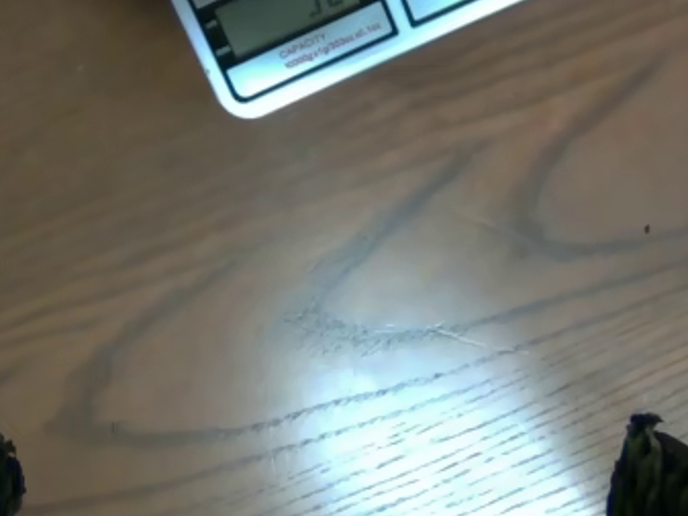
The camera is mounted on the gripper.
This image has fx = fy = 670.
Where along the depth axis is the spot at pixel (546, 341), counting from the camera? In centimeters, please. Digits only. 29.1
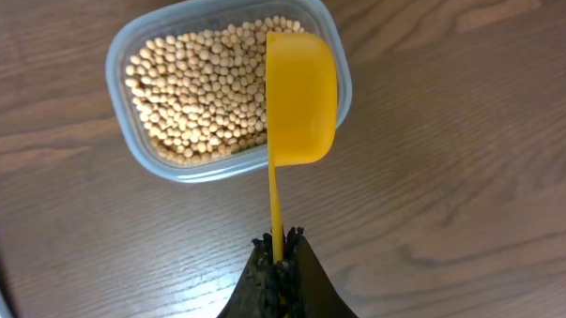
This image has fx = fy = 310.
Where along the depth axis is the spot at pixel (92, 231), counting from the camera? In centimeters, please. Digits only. 25.9
